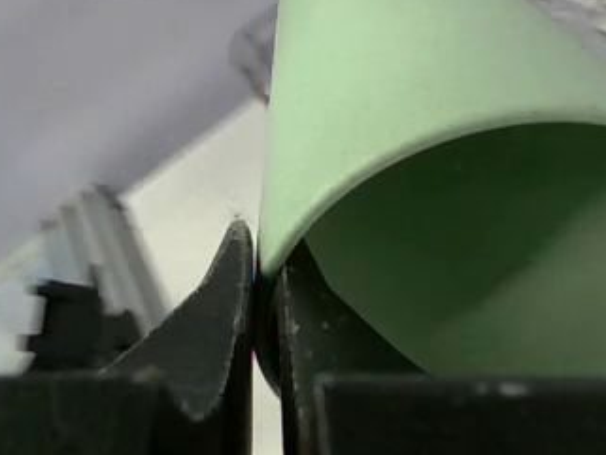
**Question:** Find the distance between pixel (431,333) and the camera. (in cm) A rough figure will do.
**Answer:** 18 centimetres.

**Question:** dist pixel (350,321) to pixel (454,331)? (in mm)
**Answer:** 84 millimetres.

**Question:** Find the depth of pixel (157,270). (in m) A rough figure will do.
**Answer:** 0.76 metres.

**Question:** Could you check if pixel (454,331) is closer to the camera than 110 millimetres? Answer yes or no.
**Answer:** No.

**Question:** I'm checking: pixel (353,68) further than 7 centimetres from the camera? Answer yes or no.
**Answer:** Yes.

